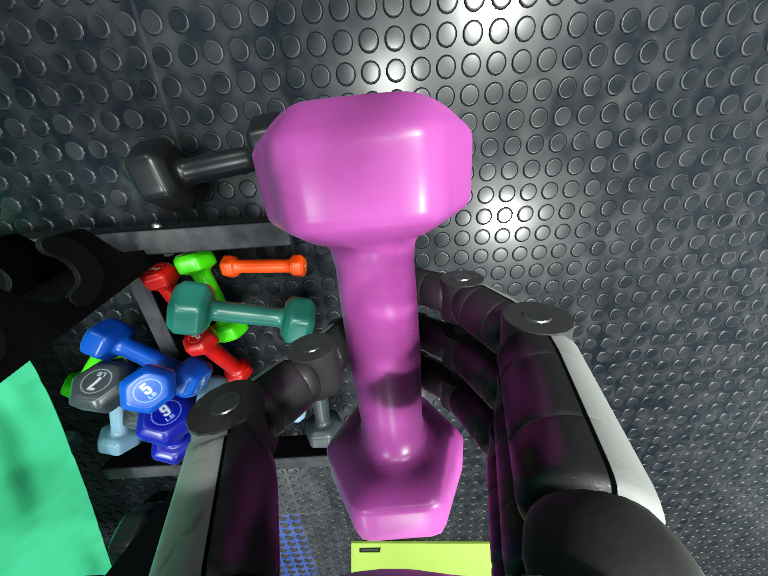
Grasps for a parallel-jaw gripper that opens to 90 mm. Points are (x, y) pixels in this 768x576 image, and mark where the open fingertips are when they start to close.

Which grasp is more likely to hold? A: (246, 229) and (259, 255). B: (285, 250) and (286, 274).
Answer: B

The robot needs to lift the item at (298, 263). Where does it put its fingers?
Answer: [[259, 245], [277, 279]]

